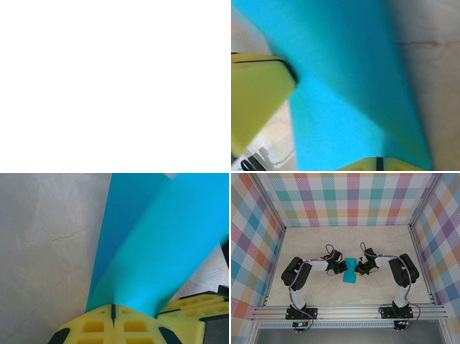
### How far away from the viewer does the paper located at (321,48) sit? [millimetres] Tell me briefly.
Looks like 88 millimeters.

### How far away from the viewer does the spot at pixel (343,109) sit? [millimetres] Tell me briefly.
Looks like 100 millimeters.

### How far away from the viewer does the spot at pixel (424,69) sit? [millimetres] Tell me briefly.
Looks like 59 millimeters.

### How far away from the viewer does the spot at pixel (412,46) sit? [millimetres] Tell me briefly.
Looks like 59 millimeters.

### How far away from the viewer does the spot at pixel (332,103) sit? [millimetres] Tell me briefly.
Looks like 104 millimeters.

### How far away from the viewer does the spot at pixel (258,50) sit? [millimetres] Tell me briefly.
Looks like 152 millimeters.

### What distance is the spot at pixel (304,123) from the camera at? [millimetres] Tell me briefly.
145 millimeters.

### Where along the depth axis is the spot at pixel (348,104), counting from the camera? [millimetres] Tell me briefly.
Roughly 94 millimeters from the viewpoint.

